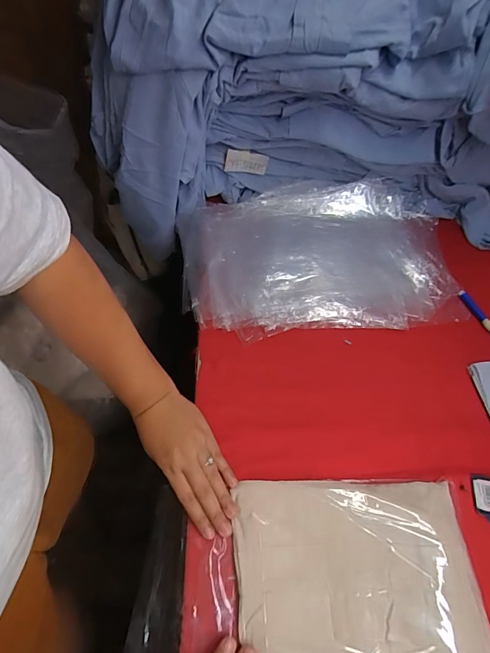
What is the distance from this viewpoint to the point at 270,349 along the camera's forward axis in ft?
1.764

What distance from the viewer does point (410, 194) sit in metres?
0.689

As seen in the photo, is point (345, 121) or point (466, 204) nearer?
point (345, 121)

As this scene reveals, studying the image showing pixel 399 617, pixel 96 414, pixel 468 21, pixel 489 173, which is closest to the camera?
pixel 399 617

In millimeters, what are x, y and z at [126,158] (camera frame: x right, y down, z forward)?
(-185, -263, 568)

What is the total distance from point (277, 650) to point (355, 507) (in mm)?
159

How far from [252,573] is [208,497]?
90 millimetres

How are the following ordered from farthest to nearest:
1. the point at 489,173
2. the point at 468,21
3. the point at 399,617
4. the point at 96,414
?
the point at 96,414, the point at 489,173, the point at 468,21, the point at 399,617

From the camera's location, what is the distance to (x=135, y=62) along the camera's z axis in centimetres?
48.0

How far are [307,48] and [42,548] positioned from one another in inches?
29.39

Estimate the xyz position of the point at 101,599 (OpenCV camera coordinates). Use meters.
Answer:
(-0.401, 0.760, 1.013)

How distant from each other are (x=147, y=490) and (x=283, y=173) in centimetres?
104.9

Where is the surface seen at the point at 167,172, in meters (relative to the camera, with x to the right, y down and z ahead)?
(-0.123, -0.244, 0.577)

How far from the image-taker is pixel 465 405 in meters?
0.507

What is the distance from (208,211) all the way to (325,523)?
1.706 feet

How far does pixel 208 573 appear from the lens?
0.403m

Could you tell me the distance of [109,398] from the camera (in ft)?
3.141

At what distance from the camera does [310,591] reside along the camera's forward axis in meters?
0.383

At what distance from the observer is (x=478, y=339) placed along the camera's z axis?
560 millimetres

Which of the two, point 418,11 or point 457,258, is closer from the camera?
point 418,11

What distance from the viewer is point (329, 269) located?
0.614 metres

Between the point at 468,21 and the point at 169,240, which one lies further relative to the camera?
the point at 169,240

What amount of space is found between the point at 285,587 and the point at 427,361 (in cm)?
35.7
